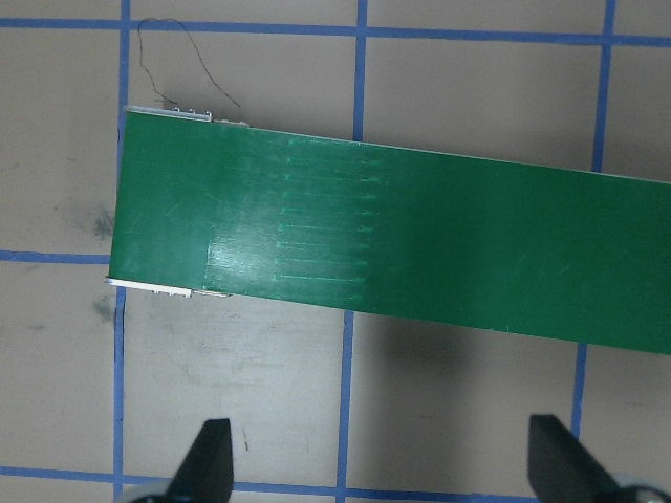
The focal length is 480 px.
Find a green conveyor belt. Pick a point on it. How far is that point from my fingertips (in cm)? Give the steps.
Where the fingertips would meet: at (375, 427), depth ~ 16.0 cm
Green conveyor belt: at (483, 243), depth ~ 42.9 cm
Ahead = object depth - fingertip depth = 42.9 - 16.0 = 26.9 cm
Right of the fingertips ~ 11.5 cm
Down from the fingertips ~ -6.5 cm
Straight-line distance = sqrt(ahead**2 + right**2 + down**2) = sqrt(26.9**2 + 11.5**2 + (-6.5)**2) = 30.0 cm
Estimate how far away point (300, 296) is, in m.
0.432
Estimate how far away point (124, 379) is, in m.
0.516
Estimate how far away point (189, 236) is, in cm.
43.0
